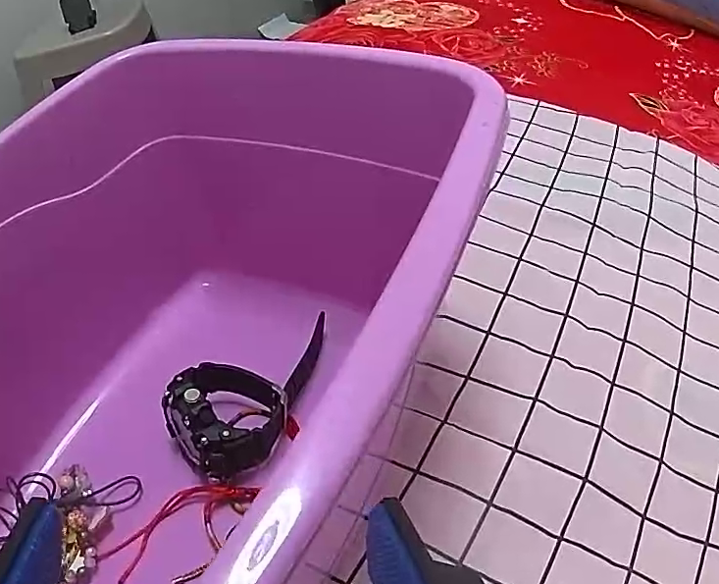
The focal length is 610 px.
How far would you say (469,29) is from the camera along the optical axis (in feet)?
2.70

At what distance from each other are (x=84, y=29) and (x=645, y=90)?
1.11 meters

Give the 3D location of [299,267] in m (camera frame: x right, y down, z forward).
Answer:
(-0.041, -0.017, 0.416)

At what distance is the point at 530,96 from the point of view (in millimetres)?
666

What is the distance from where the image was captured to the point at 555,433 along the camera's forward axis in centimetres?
35.3

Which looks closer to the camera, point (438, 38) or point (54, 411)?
point (54, 411)

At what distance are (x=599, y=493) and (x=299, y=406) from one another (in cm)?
19.5

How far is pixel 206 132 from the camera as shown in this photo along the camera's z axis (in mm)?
376

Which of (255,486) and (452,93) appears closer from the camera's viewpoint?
(452,93)

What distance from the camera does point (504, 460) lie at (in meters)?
0.34

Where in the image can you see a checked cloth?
[652,439]

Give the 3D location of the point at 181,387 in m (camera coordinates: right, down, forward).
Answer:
(-0.098, 0.053, 0.322)

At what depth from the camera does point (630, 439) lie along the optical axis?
34.9cm

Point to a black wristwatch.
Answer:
(226, 426)

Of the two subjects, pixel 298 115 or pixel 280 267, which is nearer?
pixel 298 115

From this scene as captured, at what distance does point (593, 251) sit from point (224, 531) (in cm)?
35.4

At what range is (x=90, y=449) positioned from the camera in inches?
13.74

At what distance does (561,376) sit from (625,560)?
127 mm

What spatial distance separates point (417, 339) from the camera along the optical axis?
6.72 inches
